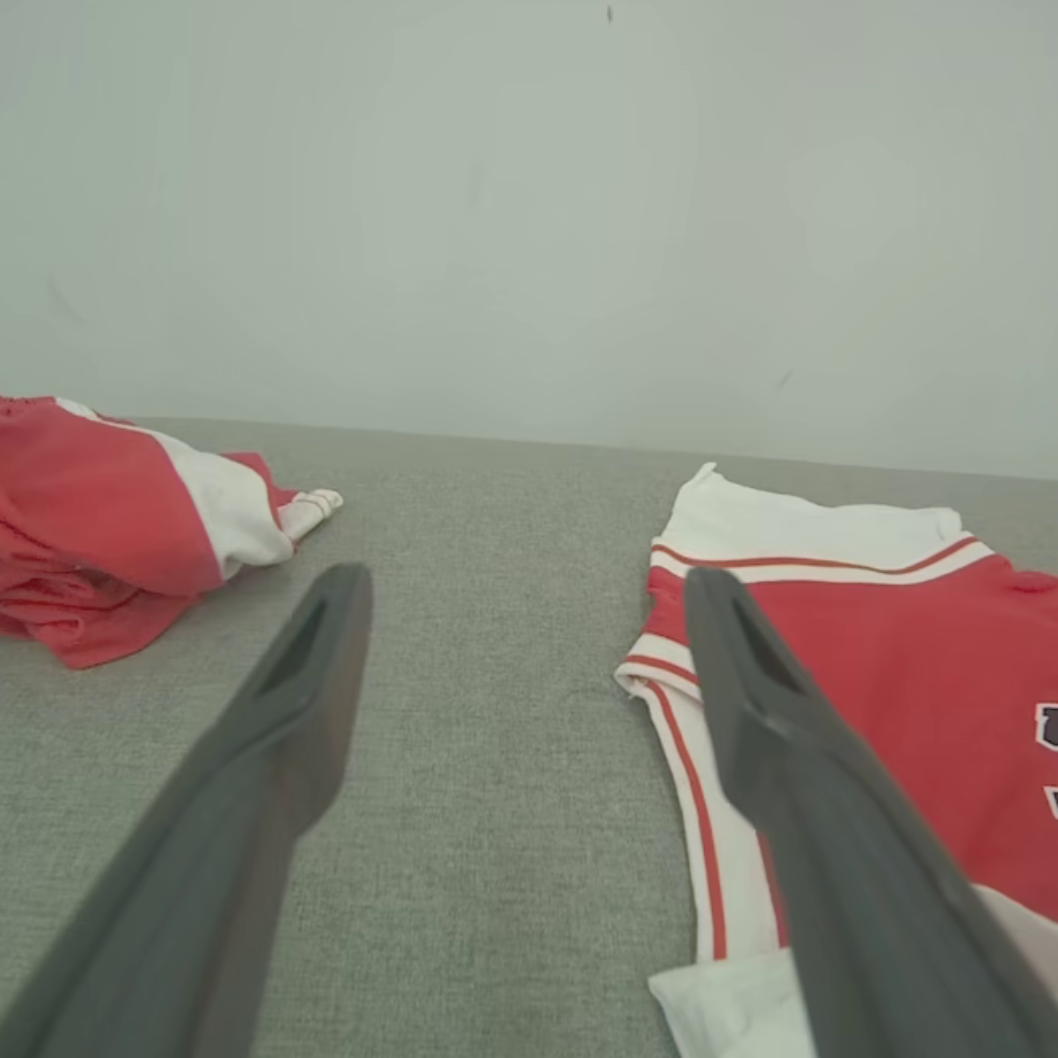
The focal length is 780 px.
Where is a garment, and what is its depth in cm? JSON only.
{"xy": [21, 511], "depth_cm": 26.2}
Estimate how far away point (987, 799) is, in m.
0.246
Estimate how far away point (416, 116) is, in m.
0.558
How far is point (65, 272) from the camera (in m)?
0.608
